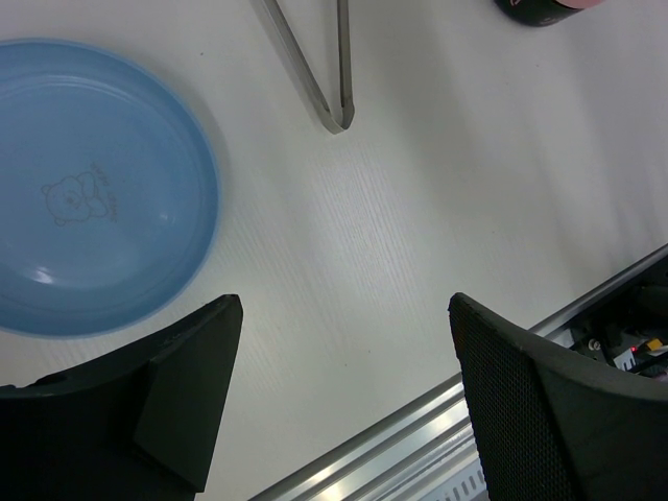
Relative to the gripper, the light-blue plate @ <94, 188> is on the left.
Along where the gripper points, the separation between its tips and the light-blue plate @ <94, 188> is 6 in.
The forward distance from the fingertips along the tool axis to the aluminium rail @ <438, 418> is 2 in.
For the fingers to line up with the aluminium rail @ <438, 418>, the hand should shift 4 in to the right.
